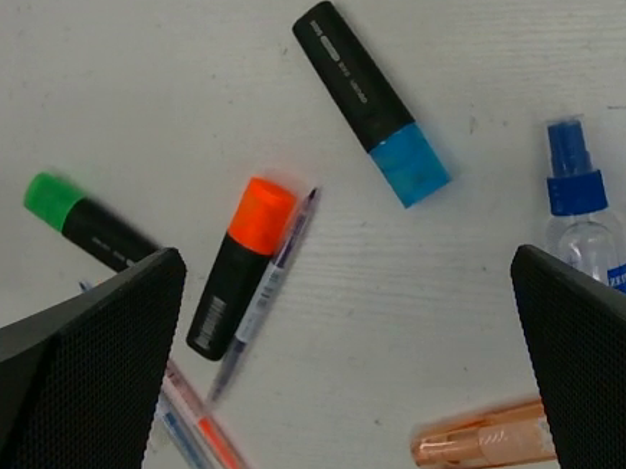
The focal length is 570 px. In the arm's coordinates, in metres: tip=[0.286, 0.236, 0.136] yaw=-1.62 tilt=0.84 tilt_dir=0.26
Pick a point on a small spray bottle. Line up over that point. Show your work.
Small spray bottle: pixel (583, 210)
Where the gripper would land: (439, 197)
Offset right in the image: about 0.063 m
Offset up in the image: about -0.001 m
Image right, in the arm's axes = (cos(yaw), sin(yaw)) = (cos(-1.62), sin(-1.62)) = (-0.049, -0.999)
Image up, in the arm's axes = (-sin(yaw), cos(yaw)) = (0.999, -0.049)
Move = offset right * image right + offset up * image up = 0.063 * (-0.049, -0.999) + (-0.001) * (0.999, -0.049) = (-0.004, -0.063) m
Goal = tip + move = (0.286, 0.236) + (-0.004, -0.063) = (0.282, 0.173) m
Distance to move = sqrt((-0.004)^2 + (-0.063)^2) = 0.063 m
Lined up to begin with (within 0.02 m)? 0.063 >= 0.02, so no
